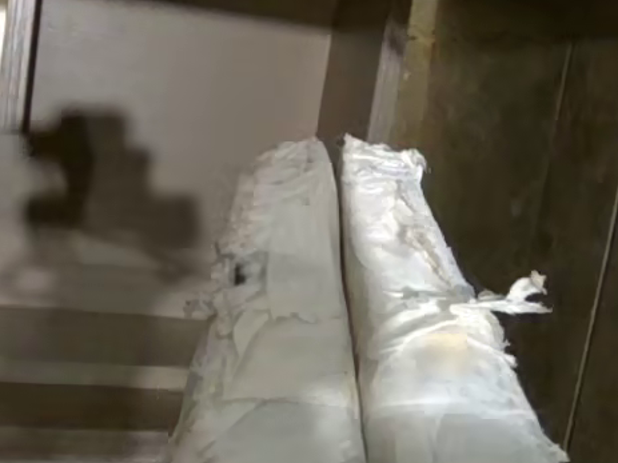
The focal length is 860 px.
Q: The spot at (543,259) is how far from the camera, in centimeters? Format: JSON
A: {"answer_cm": 60.5}
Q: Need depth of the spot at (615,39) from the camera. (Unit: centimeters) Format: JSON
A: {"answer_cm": 55.3}
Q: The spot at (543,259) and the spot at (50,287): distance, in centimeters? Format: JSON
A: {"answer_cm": 39.0}
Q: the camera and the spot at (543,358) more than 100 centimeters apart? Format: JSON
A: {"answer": false}
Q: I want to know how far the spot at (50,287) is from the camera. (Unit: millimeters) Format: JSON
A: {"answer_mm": 701}
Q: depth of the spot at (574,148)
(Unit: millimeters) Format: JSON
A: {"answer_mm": 585}
